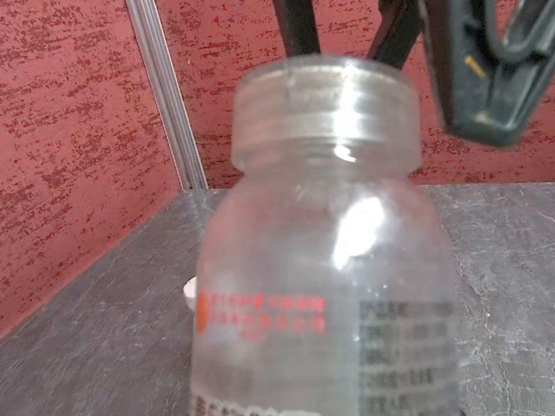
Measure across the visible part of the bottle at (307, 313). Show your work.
True size ≈ 4.4 cm
Opposite edges: (196, 313), (455, 313)
Size in pixels = 455 − 196 = 259 px
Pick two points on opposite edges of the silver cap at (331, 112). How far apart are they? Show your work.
True size ≈ 3.6 cm
Opposite edges: (233, 111), (418, 113)
Size in pixels = √((418 − 233)² + (113 − 111)²) = 185 px
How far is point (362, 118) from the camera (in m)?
0.075
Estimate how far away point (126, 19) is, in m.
0.681
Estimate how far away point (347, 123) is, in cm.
7.4
